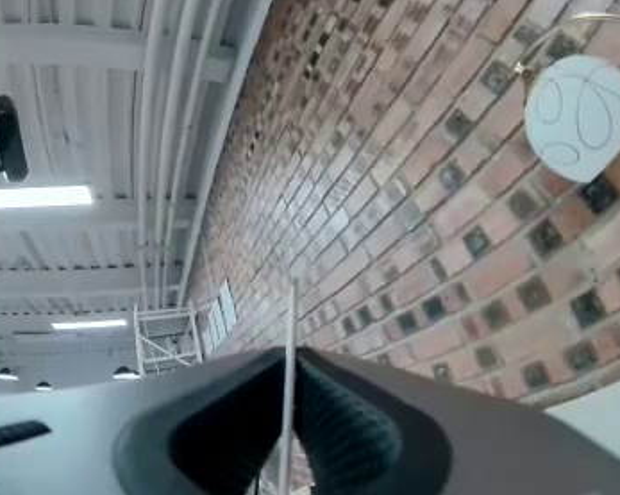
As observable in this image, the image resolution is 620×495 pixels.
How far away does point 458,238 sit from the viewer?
1.511ft

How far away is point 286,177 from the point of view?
947mm

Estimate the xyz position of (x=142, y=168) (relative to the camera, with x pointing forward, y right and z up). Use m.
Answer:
(1.694, -1.227, 0.546)

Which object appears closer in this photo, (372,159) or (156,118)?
(372,159)

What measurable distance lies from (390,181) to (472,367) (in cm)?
40.5

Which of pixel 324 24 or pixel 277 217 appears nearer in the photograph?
pixel 324 24

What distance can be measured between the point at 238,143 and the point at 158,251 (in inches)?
75.27

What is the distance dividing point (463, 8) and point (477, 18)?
1.65 inches

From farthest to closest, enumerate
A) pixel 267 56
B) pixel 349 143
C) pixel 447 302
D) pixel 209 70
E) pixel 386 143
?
pixel 209 70
pixel 267 56
pixel 349 143
pixel 386 143
pixel 447 302

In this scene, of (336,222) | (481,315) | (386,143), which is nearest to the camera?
(481,315)

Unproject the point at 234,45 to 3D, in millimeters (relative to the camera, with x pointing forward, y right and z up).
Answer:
(1528, -520, 1413)

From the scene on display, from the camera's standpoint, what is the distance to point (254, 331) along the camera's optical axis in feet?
4.310

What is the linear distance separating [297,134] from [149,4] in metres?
1.434

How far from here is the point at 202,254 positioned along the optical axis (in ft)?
7.366

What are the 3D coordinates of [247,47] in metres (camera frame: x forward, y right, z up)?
(1.180, -0.328, 1.069)

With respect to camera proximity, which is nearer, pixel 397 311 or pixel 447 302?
pixel 447 302

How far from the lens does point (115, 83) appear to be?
1.390 metres

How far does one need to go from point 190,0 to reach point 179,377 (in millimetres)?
1532

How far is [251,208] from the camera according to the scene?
4.086ft

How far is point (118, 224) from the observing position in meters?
2.272

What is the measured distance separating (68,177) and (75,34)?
4.543 ft

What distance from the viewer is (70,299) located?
3.463 metres

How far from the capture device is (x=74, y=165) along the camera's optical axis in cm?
177.6
